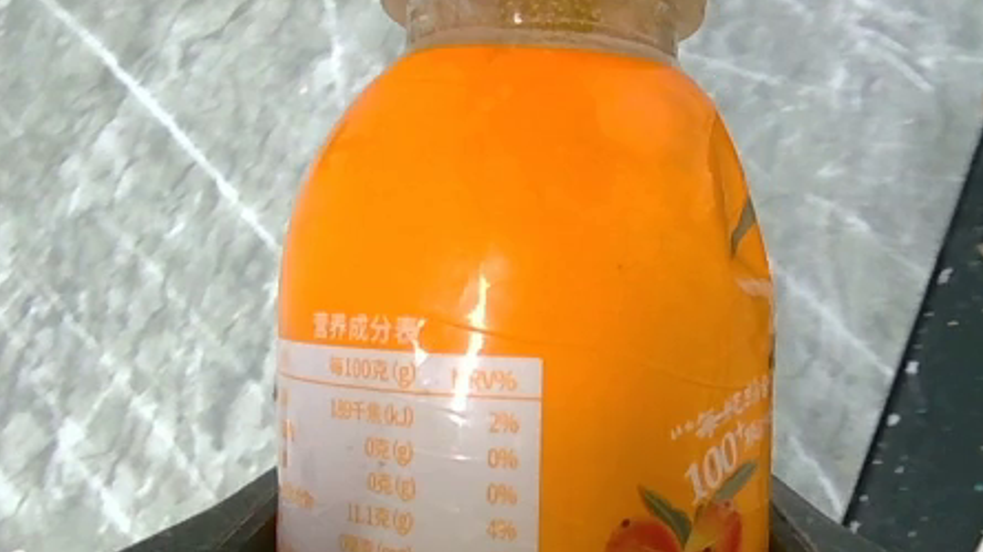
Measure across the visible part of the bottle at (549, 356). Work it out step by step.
Real size ≈ 5.4 cm
Edges: (279, 355), (769, 358)
Apparent size = √((769 - 279)² + (358 - 355)²) = 490 px
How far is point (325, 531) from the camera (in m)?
0.090
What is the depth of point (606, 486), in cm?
8.4
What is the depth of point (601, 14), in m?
0.093
